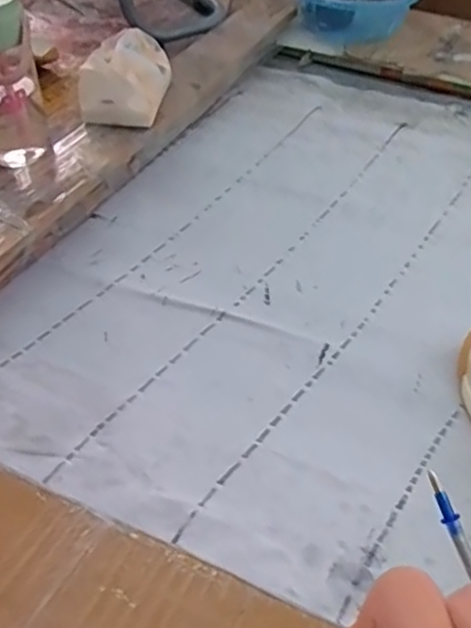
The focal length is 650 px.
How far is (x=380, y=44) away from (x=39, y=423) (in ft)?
2.87

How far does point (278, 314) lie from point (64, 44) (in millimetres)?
699

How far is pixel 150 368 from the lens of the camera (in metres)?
0.62

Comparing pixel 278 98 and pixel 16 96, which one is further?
pixel 278 98

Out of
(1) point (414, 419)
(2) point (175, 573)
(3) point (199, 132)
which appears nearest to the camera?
(2) point (175, 573)

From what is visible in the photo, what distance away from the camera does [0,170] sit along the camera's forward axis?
2.598 feet

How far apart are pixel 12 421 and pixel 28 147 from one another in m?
0.38

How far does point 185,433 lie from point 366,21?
85.9 centimetres

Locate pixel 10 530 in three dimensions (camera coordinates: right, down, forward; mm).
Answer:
(-159, 154, 468)

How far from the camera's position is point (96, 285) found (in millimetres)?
711

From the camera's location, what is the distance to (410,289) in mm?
702

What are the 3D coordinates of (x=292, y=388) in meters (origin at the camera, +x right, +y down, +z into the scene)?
(0.055, 0.070, 0.605)

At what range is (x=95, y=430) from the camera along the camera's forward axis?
1.887 ft

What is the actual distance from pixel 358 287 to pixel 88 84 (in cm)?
41.6

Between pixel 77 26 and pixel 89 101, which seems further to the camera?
pixel 77 26

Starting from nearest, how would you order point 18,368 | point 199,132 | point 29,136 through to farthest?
1. point 18,368
2. point 29,136
3. point 199,132

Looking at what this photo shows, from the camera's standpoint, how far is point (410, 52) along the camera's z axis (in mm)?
1080

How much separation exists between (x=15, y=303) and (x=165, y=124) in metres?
0.33

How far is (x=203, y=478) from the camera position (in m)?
0.54

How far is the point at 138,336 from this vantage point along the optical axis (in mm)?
658

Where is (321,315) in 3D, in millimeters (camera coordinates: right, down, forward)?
(92, 2, 676)

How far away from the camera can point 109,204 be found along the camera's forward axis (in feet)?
2.73

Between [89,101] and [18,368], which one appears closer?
[18,368]
